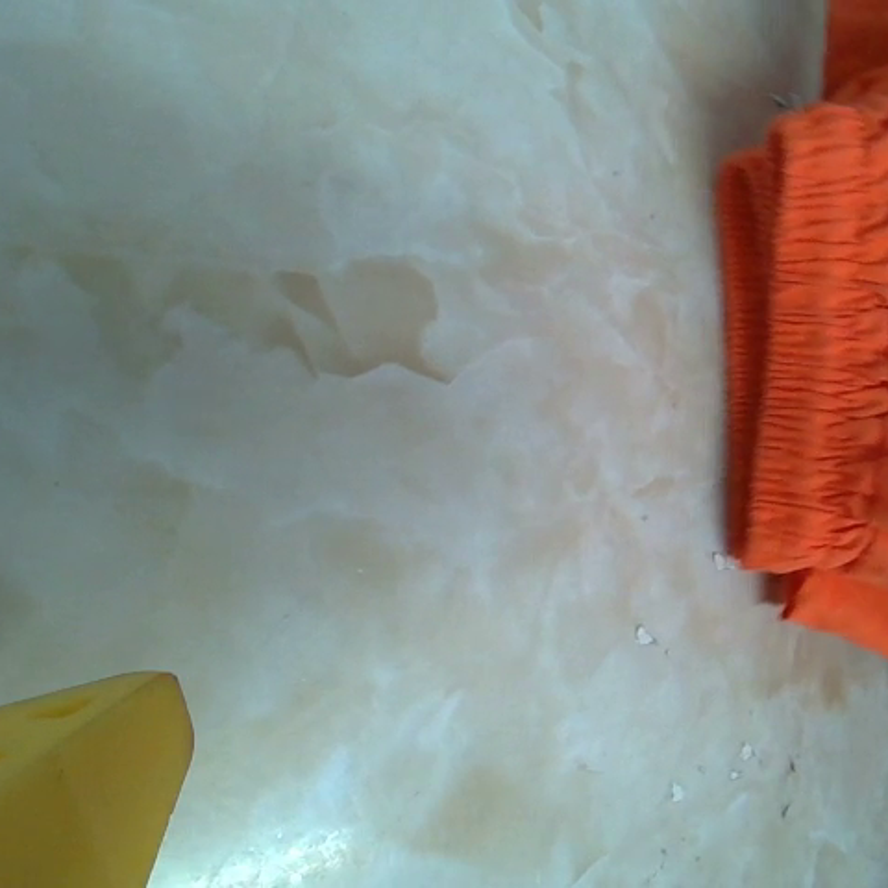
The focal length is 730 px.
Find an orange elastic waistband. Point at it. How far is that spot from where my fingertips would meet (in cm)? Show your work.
Where the fingertips would meet: at (550, 715), depth ≈ 9.4 cm
Orange elastic waistband: at (816, 352), depth ≈ 24.8 cm
Ahead = object depth - fingertip depth = 24.8 - 9.4 = 15.4 cm
Right of the fingertips ≈ 9.2 cm
Down from the fingertips ≈ -6.8 cm
Total distance = √(ahead² + right² + down²) = √(15.4² + 9.2² + (-6.8)²) = 19.2 cm
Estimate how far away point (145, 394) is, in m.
0.122
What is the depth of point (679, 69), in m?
0.260
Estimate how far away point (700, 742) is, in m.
0.244
